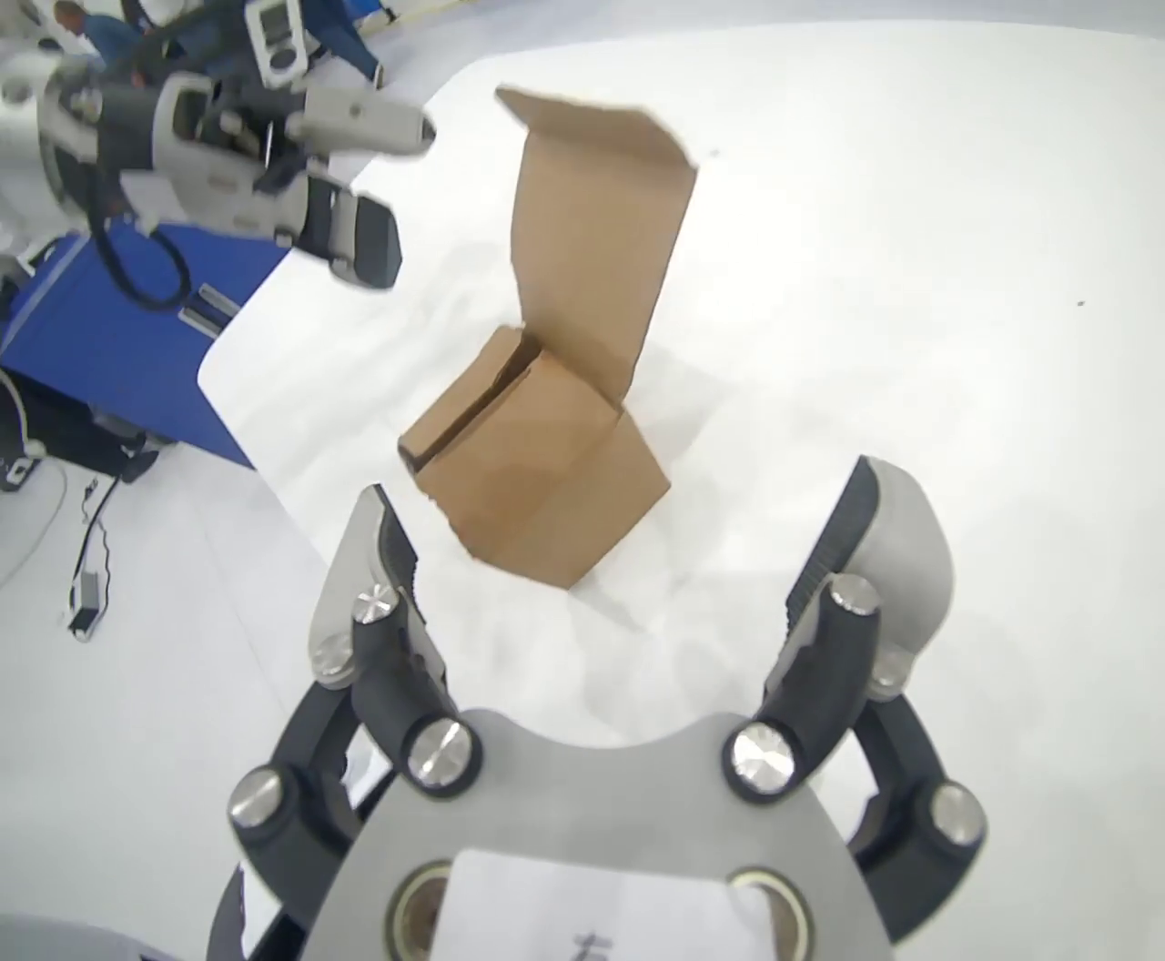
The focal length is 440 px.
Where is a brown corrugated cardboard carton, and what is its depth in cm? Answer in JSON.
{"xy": [531, 455], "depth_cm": 16.8}
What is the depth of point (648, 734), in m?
0.186
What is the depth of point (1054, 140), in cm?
23.0
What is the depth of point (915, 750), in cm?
6.7
